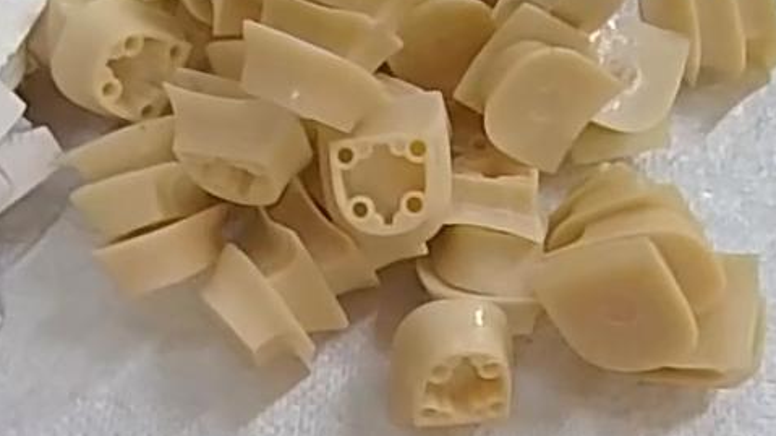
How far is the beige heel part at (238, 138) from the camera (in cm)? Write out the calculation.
Opposite edges: (173, 146), (311, 146)
Actual size: about 4.1 cm
Apparent size = 311 - 173 = 138 px
Focal length: about 920 px
Depth = focal length * actual size / apparent size = 920 * 4.1 / 138 = 27.3 cm
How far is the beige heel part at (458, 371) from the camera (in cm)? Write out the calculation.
Opposite edges: (451, 298), (451, 426)
Actual size: about 4.1 cm
Apparent size = 426 - 298 = 128 px
Depth = focal length * actual size / apparent size = 920 * 4.1 / 128 = 29.5 cm
